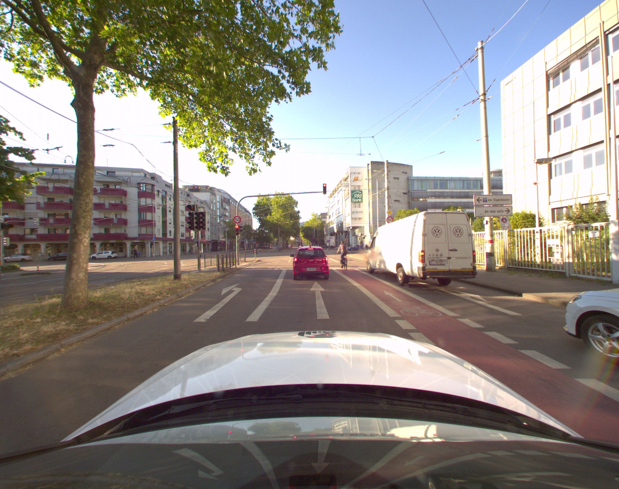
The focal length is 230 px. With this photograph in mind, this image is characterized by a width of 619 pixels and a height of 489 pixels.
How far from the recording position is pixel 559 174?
24342mm

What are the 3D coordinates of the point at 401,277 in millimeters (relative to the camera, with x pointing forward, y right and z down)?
(8767, 3328, 1268)

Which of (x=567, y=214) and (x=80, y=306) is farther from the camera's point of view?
(x=567, y=214)

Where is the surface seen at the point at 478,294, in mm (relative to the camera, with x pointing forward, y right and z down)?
(7000, 4983, 1527)

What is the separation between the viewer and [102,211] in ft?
144

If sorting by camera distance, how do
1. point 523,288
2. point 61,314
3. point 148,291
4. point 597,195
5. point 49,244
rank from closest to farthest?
1. point 61,314
2. point 148,291
3. point 523,288
4. point 597,195
5. point 49,244

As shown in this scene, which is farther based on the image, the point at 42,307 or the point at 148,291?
the point at 148,291

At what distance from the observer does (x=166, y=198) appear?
5319cm

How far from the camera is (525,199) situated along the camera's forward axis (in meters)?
27.1

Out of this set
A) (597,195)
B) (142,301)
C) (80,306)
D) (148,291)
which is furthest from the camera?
(597,195)

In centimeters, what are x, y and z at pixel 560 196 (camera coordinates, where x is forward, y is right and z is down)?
(2362, 2518, -465)

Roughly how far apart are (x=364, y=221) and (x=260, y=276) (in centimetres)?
6402

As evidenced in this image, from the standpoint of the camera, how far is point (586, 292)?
132 inches

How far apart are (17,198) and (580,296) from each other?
98.8 ft

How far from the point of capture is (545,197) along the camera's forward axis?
82.5 ft

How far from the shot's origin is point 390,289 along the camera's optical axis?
7.84 meters

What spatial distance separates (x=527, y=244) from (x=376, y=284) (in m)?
8.01

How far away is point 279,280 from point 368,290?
4.06 metres

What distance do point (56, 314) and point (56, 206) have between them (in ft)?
181

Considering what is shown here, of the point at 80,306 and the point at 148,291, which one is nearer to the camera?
the point at 80,306

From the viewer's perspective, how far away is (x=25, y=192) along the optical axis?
19.0 meters

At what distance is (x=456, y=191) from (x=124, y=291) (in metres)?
82.6

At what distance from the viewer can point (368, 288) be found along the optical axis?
8.08 metres
